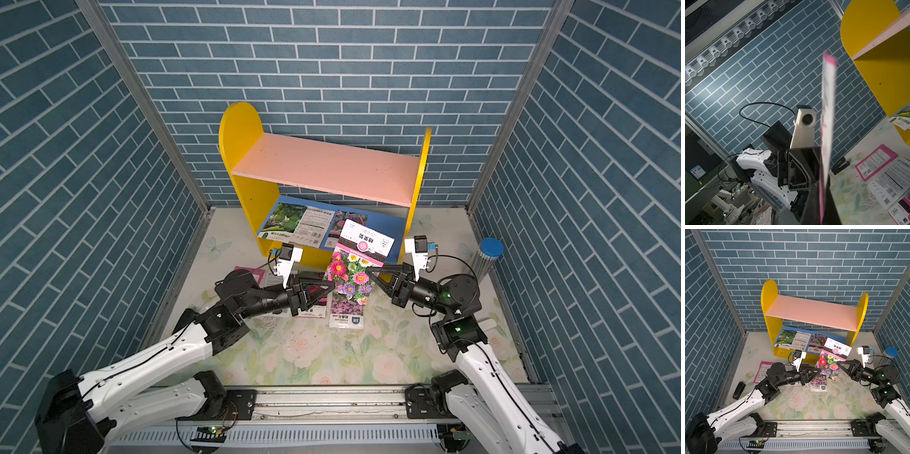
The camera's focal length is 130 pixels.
The depth of pixel (845, 157) is 72 centimeters.
In camera coordinates, pixel (869, 103) has a depth of 80 centimeters.
From the lens, pixel (689, 111) is about 77 centimeters away.
Going straight from pixel (862, 21) to pixel (840, 143) covers 63 centimeters.
Relative to pixel (885, 79), pixel (840, 143) is further back by 37 centimeters.
